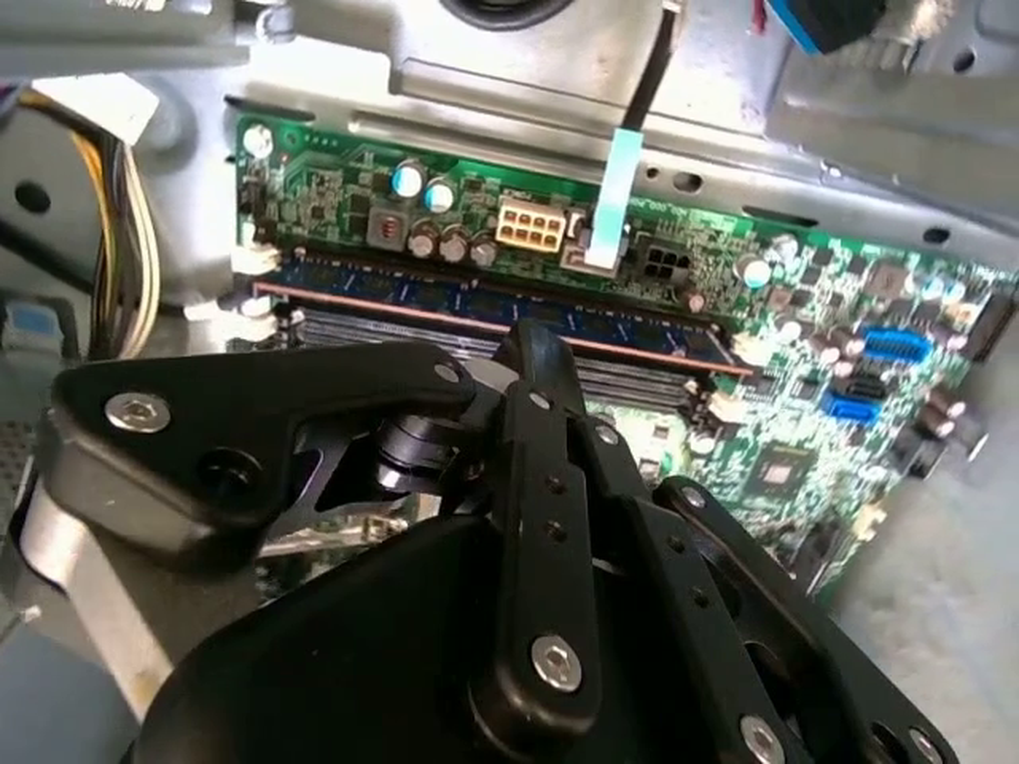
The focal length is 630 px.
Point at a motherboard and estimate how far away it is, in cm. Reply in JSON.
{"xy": [793, 430], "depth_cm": 22.5}
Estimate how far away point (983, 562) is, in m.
0.201
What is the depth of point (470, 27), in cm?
17.6
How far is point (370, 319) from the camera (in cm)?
19.6
